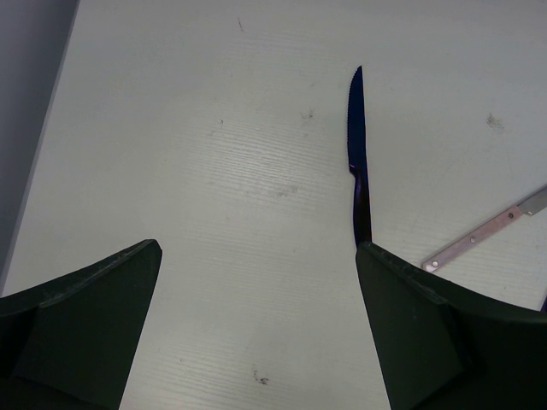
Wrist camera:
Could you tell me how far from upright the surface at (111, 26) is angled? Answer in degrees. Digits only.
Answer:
90
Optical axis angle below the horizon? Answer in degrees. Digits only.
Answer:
82
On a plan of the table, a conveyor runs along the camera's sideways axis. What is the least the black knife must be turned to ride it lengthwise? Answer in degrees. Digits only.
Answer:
89
